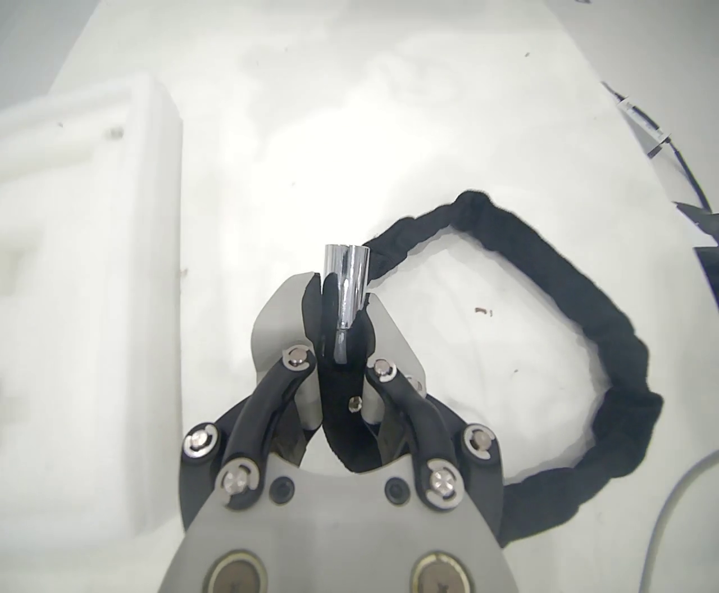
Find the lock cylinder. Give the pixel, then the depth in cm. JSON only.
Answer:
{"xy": [347, 281], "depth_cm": 11.2}

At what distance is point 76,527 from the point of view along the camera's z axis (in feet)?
0.356

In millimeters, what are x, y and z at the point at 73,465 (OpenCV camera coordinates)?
(-132, 80, 119)

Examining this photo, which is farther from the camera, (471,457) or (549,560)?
(549,560)

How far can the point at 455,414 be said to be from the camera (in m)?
0.082

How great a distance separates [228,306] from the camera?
180 mm

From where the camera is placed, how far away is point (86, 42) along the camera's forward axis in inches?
10.96

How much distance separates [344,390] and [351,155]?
0.193m

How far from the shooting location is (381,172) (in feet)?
0.712

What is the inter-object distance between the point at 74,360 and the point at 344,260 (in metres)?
0.154

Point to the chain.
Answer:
(612, 327)

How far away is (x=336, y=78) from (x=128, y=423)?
318mm

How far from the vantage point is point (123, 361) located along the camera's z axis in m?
0.129

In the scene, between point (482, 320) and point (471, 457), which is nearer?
point (471, 457)

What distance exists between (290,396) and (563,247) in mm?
227

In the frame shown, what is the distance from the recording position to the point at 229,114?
0.237 m

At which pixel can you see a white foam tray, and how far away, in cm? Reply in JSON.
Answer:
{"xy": [84, 281], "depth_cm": 15.1}

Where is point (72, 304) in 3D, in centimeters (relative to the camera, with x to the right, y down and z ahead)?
(-15.7, 0.1, 14.6)

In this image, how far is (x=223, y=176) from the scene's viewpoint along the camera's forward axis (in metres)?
0.215

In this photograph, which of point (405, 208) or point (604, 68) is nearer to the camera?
point (405, 208)
